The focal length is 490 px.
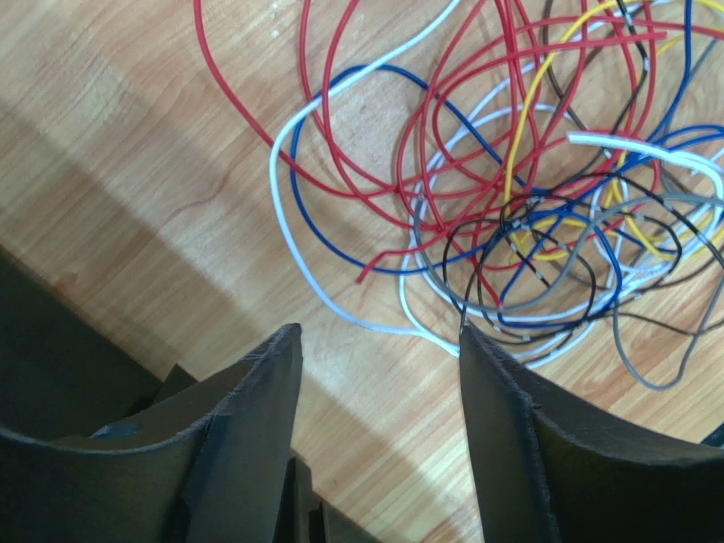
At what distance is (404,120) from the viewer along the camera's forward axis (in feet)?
0.580

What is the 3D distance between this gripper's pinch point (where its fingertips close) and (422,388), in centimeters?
7.1

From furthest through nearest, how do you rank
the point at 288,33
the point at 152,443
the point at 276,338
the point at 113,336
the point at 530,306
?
the point at 530,306 > the point at 113,336 > the point at 288,33 > the point at 276,338 > the point at 152,443

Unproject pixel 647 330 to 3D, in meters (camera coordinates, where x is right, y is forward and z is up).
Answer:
(0.131, 0.218, -0.027)

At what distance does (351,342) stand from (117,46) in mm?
131

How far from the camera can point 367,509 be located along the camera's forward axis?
0.733ft

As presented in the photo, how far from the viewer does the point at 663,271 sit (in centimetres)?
20.9

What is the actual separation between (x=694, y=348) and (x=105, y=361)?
0.251 meters

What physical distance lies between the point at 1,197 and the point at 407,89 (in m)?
0.142

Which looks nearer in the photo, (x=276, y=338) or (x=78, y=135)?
(x=276, y=338)

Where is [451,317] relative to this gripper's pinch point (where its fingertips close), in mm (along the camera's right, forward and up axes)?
(32, 53, 1)

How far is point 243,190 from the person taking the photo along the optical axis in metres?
0.176

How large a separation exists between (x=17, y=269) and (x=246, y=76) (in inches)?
3.98

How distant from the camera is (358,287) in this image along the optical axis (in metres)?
0.192

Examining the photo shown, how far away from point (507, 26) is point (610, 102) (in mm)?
52

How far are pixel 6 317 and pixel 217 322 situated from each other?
0.213 feet

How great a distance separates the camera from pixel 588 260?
20.3cm

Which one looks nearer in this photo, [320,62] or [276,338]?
[276,338]

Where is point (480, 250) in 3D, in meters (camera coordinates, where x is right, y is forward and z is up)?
(0.048, 0.195, 0.008)

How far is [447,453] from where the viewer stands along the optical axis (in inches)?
8.71

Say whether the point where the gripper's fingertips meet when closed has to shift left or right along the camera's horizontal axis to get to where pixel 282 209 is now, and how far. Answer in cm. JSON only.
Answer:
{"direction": "left", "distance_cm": 3.4}

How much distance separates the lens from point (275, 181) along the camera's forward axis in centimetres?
17.5

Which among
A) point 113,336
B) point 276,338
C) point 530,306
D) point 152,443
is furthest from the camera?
point 530,306

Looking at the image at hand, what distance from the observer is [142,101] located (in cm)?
16.4

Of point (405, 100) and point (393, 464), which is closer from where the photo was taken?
point (405, 100)

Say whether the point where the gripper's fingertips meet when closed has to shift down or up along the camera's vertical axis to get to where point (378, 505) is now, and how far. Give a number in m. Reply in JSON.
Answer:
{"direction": "down", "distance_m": 0.088}

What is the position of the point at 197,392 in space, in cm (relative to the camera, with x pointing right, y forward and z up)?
(-3.0, 9.2, -2.3)
